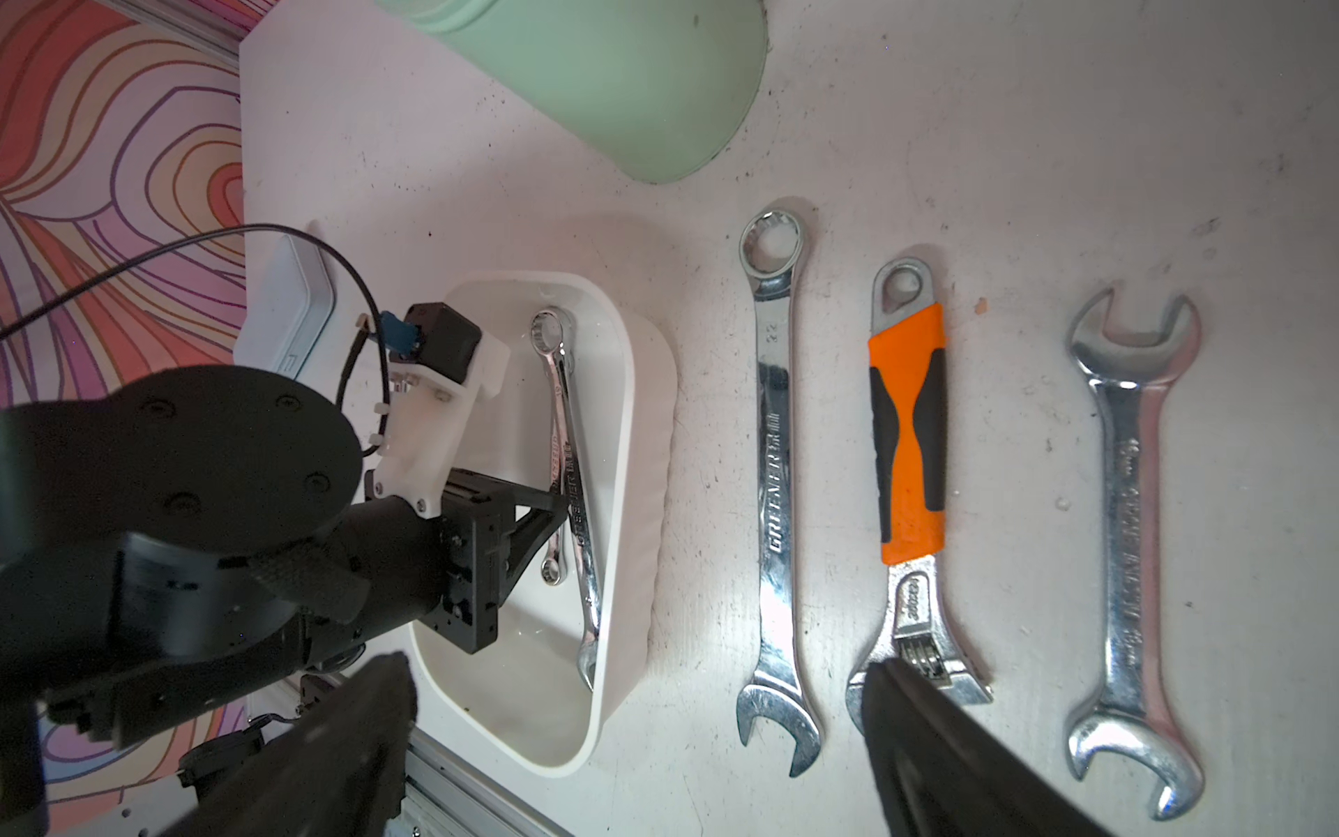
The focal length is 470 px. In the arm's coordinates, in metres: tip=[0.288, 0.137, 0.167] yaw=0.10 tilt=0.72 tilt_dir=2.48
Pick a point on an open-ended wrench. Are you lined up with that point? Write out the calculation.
Open-ended wrench: at (774, 699)
Where the gripper would land if lowered vertically: (827, 531)
Error right in the image ≈ -0.025 m
Error up in the image ≈ -0.083 m
Image right, in the arm's axes = (cos(yaw), sin(yaw)) = (cos(0.10), sin(0.10)) = (0.995, 0.100)
Image up, in the arm's axes = (-sin(yaw), cos(yaw)) = (-0.100, 0.995)
Move = error right × image right + error up × image up = -0.025 × (0.995, 0.100) + (-0.083) × (-0.100, 0.995) = (-0.017, -0.085) m
New position = tip + move = (0.288, 0.137) + (-0.017, -0.085) = (0.271, 0.052) m
Distance to move = √((-0.017)² + (-0.085)²) = 0.087 m
Lined up (within 0.02 m)? 0.087 ≥ 0.02, so no
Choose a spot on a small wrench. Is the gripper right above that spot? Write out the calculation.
Small wrench: at (909, 390)
Where the gripper would land if lowered vertically: (827, 531)
Error right in the image ≈ 0.036 m
Error up in the image ≈ 0.063 m
Image right, in the arm's axes = (cos(yaw), sin(yaw)) = (cos(0.10), sin(0.10)) = (0.995, 0.100)
Image up, in the arm's axes = (-sin(yaw), cos(yaw)) = (-0.100, 0.995)
Move = error right × image right + error up × image up = 0.036 × (0.995, 0.100) + 0.063 × (-0.100, 0.995) = (0.030, 0.066) m
New position = tip + move = (0.288, 0.137) + (0.030, 0.066) = (0.318, 0.203) m
Distance to move = √(0.030² + 0.066²) = 0.072 m
Lined up (within 0.02 m)? 0.072 ≥ 0.02, so no
